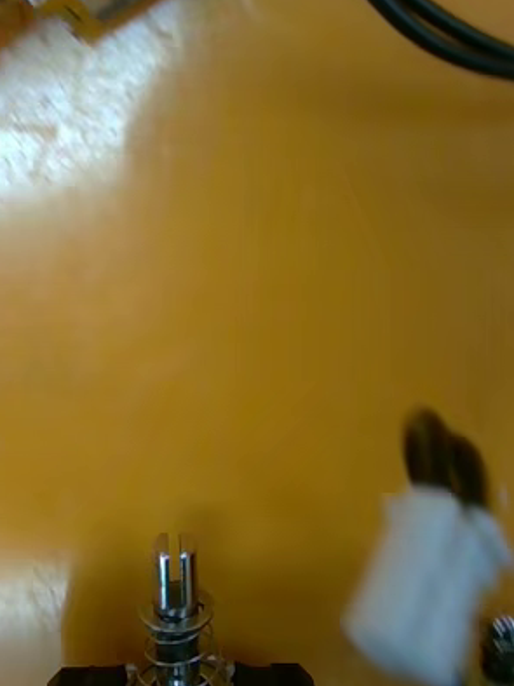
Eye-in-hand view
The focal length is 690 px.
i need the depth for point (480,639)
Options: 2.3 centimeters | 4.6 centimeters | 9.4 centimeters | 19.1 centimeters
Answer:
9.4 centimeters
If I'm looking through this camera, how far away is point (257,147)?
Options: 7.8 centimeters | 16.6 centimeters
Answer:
7.8 centimeters
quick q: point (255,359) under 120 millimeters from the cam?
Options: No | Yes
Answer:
Yes
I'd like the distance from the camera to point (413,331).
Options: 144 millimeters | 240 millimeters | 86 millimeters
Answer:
86 millimeters
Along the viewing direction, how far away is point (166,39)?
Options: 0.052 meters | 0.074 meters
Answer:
0.074 meters
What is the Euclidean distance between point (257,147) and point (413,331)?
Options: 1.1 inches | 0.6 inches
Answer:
1.1 inches
